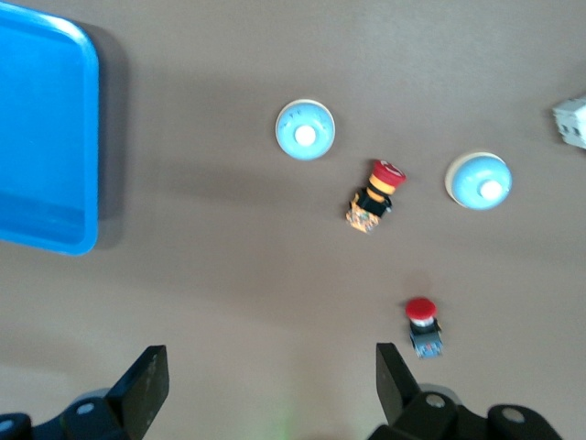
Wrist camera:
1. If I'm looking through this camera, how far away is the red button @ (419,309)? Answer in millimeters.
Roughly 454 millimeters from the viewpoint.
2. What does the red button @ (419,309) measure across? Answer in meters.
Probably around 0.037 meters.
